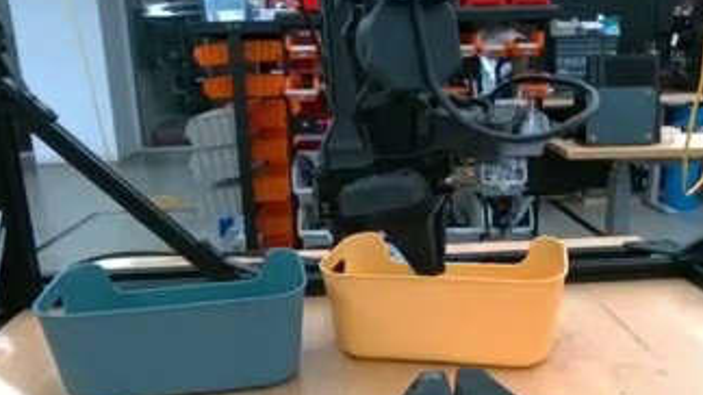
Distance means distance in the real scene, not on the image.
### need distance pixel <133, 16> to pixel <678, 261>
502.6 cm.

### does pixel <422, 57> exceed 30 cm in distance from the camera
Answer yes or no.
Yes.

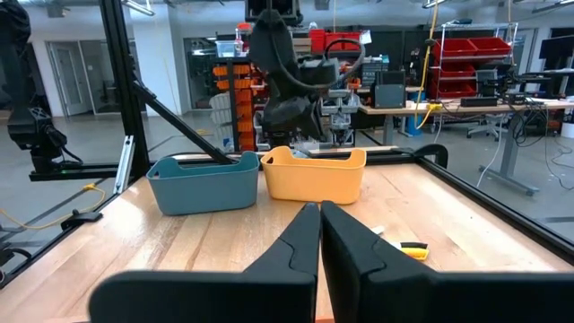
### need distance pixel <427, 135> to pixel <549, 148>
150.5 cm.

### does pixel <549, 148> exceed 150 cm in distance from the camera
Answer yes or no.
Yes.

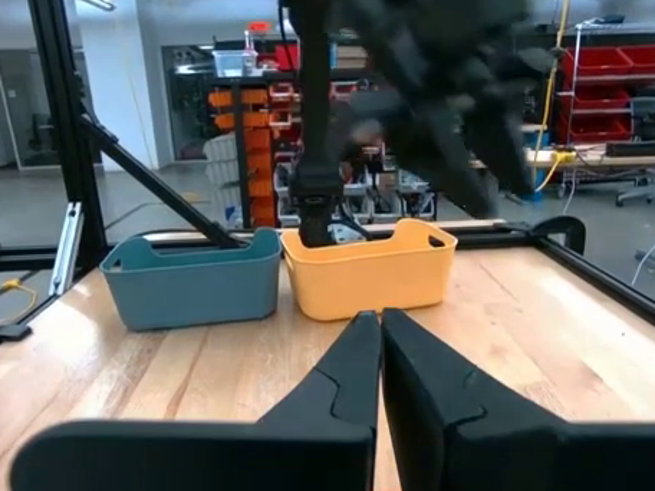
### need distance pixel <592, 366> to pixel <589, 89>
381.0 cm.

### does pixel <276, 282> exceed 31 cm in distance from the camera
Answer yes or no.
Yes.

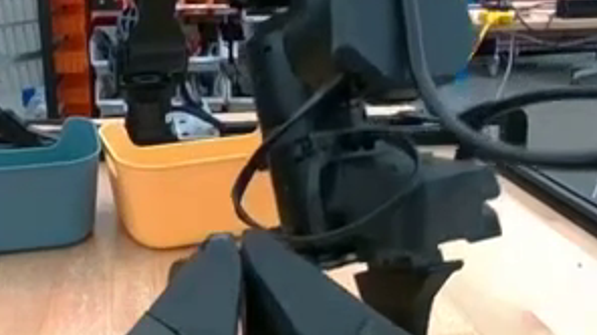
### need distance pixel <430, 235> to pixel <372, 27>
9.3 cm.

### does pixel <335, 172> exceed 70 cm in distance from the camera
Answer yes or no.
No.

